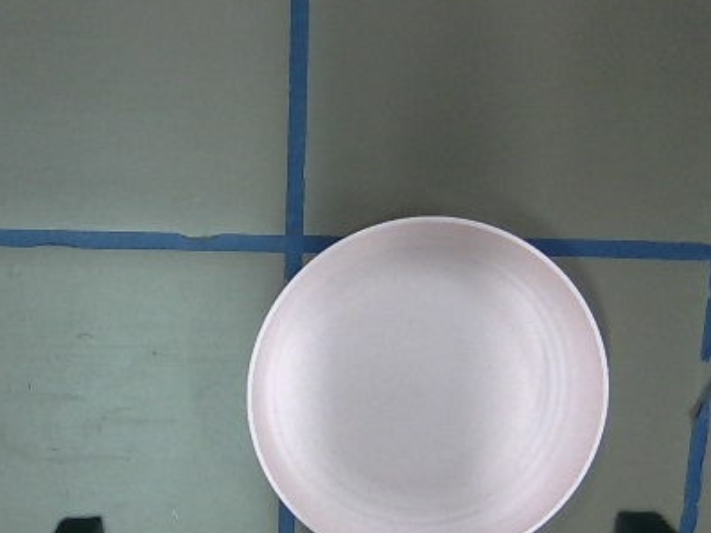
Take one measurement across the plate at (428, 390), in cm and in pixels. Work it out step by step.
Physical span ≈ 19.6 cm
Opposite edges: (248, 393), (607, 393)
Span in the image = 607 - 248 = 359 px
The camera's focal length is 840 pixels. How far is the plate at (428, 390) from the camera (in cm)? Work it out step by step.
Distance from the camera = focal length · physical span / span in the image = 840 · 19.6 / 359 = 45.9 cm
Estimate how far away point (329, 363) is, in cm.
47.8
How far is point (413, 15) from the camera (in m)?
0.447
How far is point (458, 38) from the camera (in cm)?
44.9
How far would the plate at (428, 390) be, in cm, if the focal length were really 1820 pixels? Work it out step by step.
Distance from the camera = focal length · physical span / span in the image = 1820 · 19.6 / 359 = 99.4 cm
